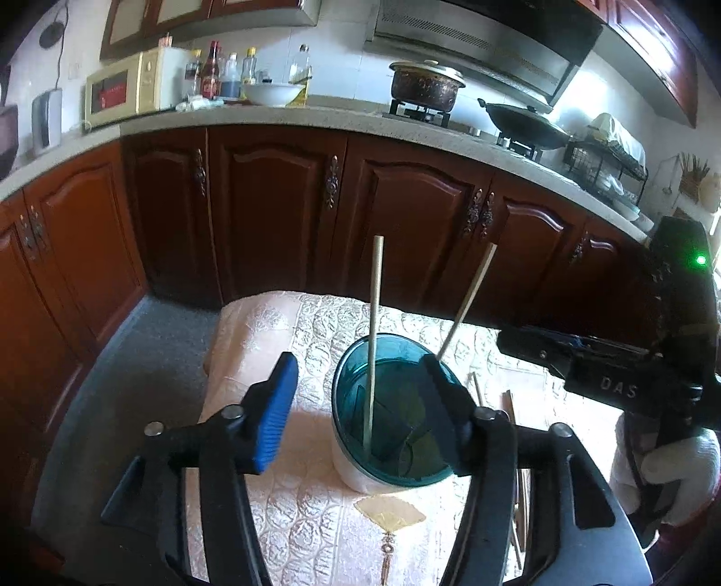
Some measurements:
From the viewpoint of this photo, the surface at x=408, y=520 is 8 inches away.
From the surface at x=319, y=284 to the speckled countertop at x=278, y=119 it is 21 inches.
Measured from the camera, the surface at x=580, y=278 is 32 inches away.
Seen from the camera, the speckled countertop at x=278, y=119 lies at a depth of 23 inches.
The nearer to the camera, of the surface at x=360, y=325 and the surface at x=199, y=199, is the surface at x=360, y=325.
